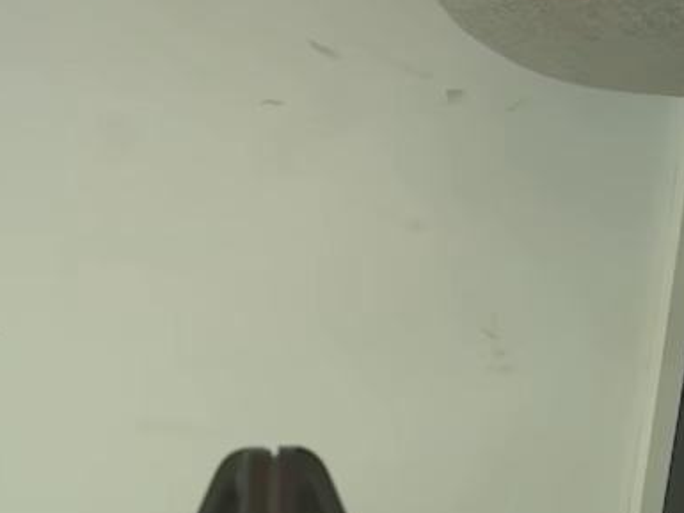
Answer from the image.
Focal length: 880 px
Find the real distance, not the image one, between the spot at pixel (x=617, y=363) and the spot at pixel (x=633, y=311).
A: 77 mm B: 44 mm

B

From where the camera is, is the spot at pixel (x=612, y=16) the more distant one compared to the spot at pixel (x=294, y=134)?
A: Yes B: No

B

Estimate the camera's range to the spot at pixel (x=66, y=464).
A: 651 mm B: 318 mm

A

